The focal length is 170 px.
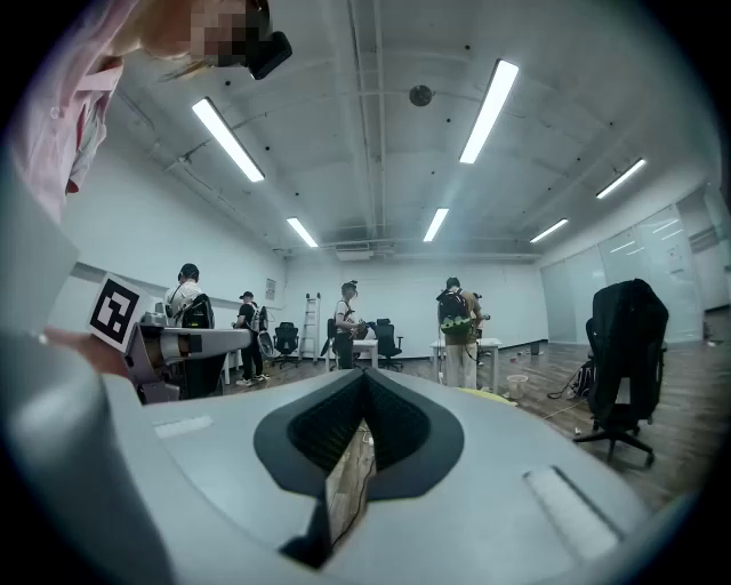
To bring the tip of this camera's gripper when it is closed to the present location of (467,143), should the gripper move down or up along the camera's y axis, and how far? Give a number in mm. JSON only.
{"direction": "up", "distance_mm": 1548}

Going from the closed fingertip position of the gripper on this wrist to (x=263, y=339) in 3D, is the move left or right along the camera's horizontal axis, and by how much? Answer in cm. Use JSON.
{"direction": "left", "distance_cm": 178.1}

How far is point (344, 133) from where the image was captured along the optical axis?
6.081 ft

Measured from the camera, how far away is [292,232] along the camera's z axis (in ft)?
13.759

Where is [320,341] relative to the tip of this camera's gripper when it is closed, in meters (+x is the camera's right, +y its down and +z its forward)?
(-1.254, 1.373, 4.427)

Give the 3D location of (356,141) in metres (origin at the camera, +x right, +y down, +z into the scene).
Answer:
(-0.132, -2.039, 1.955)

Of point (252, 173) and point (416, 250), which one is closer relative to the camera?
point (252, 173)

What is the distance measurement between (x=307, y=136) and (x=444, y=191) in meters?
2.673

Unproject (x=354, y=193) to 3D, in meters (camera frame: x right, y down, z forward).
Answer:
(-0.226, -1.818, 3.050)

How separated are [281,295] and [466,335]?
480.5 centimetres

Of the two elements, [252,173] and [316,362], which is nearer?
[252,173]

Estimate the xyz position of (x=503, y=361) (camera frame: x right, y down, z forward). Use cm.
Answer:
(305.2, 162.6, 310.7)

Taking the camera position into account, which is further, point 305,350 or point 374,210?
point 305,350

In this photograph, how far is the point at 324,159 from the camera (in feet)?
7.419

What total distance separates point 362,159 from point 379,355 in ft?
13.329

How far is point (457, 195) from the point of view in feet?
10.292

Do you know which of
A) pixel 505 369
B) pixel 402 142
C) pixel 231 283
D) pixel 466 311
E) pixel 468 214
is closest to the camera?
pixel 466 311

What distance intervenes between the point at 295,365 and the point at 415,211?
4.628 metres

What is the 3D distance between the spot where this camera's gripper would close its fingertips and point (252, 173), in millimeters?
2625

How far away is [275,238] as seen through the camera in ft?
14.222

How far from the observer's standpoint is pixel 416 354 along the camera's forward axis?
421.3 cm

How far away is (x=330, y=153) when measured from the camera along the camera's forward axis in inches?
85.55

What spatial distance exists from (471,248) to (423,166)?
279.0 centimetres

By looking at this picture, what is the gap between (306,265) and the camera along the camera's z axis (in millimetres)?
5085

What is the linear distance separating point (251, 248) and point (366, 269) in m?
3.023

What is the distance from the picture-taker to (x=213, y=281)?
262.7 centimetres

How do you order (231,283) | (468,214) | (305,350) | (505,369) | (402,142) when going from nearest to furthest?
(402,142)
(505,369)
(231,283)
(468,214)
(305,350)
